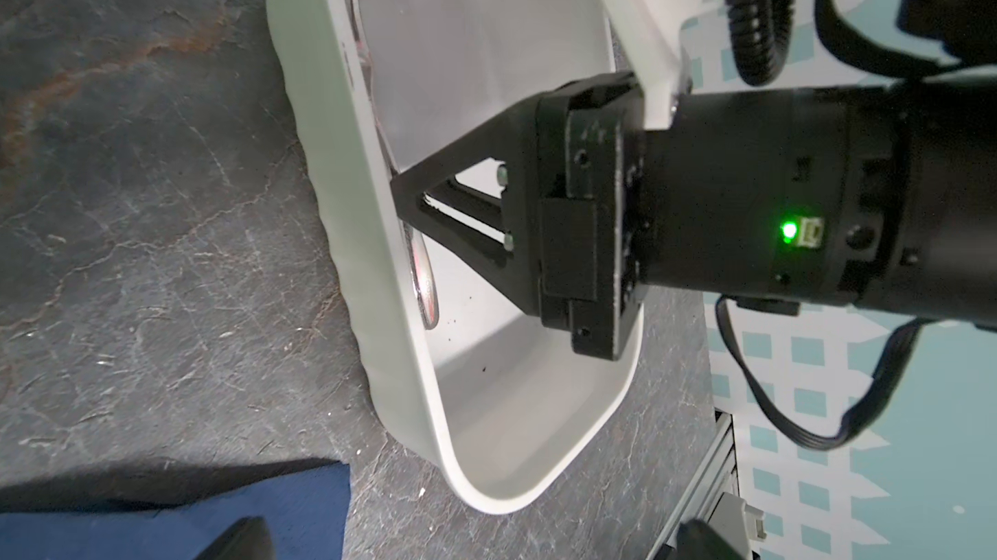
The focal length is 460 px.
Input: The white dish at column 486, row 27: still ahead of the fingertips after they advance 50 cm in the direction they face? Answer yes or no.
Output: no
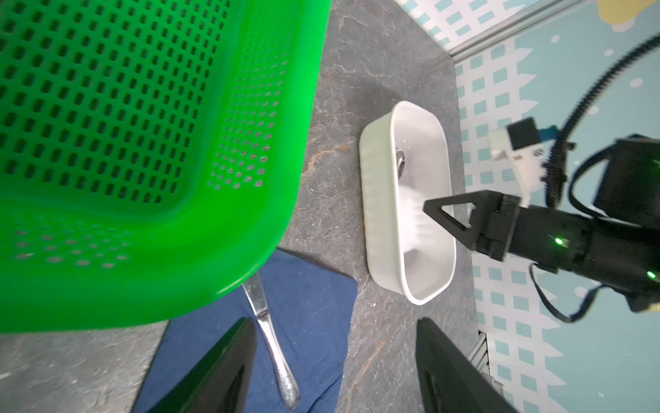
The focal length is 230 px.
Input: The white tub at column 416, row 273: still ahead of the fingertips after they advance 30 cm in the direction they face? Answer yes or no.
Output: no
